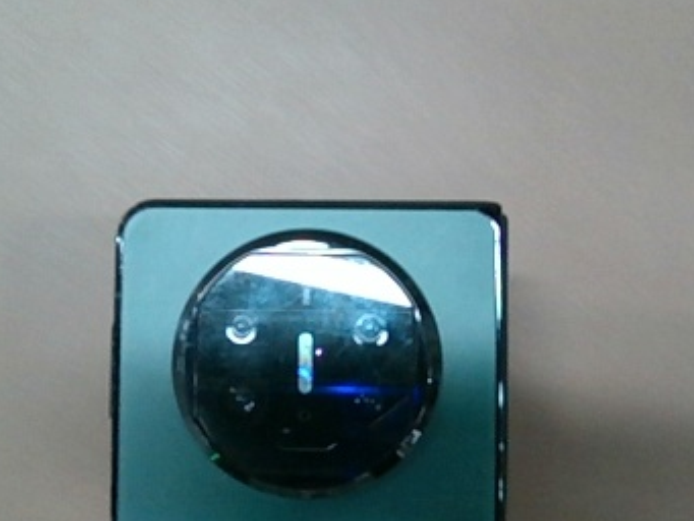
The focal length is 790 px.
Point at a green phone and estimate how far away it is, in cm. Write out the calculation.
Location: (310, 349)
Edge pixels: (114, 501), (501, 501)
Size in pixels = 501 - 114 = 387 px
Real size: about 6.5 cm
Distance = focal length * real size / size in pixels = 790 * 6.5 / 387 = 13.3 cm
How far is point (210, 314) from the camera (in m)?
0.128
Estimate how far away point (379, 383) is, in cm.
12.7
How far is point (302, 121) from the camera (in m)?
0.197
